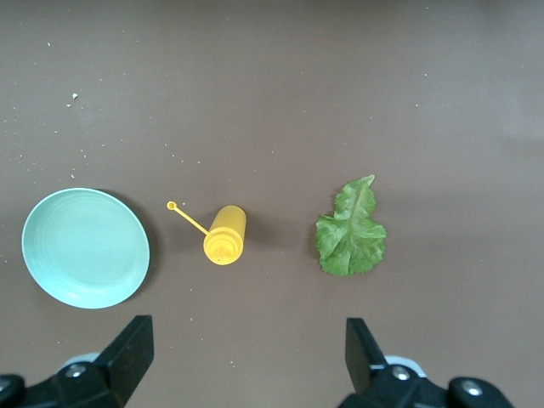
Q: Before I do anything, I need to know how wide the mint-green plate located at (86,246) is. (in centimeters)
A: 19.9 cm.
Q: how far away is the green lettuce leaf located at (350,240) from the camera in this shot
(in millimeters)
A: 530 mm.
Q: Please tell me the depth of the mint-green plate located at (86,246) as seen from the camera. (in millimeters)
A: 533 mm.
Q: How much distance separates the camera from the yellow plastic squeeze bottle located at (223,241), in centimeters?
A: 38.0 cm.
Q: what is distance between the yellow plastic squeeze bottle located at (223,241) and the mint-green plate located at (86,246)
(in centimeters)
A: 29.3 cm.
